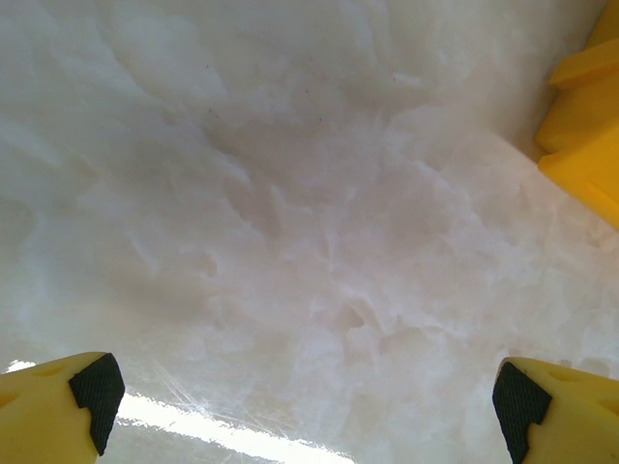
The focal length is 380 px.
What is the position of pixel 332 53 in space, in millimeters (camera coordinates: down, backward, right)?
(-75, -156, 12)

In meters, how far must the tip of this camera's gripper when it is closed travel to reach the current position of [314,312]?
0.07

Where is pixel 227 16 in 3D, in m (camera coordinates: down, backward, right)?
(-0.083, -0.144, -0.029)

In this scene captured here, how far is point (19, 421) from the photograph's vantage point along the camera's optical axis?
63mm

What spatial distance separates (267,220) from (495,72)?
13.0cm

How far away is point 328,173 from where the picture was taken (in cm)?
16.0

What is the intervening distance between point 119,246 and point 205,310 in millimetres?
40

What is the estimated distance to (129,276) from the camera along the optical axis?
142mm

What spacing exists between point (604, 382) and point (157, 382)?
140 mm

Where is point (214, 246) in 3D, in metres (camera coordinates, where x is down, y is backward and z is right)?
(0.004, -0.150, -0.035)

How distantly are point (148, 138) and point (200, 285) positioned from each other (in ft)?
0.19

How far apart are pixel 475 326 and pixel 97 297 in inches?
6.69

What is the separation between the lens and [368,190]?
0.17m

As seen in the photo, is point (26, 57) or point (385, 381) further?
point (385, 381)

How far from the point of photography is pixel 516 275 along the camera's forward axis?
0.631 feet

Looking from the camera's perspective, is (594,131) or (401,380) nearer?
(594,131)

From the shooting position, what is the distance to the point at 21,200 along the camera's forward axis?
130 millimetres

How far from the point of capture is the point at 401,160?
169 mm

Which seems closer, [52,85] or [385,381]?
[52,85]

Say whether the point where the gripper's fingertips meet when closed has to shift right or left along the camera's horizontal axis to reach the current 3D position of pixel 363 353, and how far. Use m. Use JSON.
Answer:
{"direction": "right", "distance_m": 0.026}

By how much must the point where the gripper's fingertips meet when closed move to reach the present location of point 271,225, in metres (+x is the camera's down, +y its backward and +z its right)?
(-0.038, -0.061, -0.014)

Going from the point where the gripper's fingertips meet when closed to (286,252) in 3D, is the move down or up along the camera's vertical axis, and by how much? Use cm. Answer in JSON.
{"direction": "up", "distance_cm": 2.7}

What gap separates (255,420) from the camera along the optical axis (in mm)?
160

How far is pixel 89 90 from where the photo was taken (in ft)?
0.44
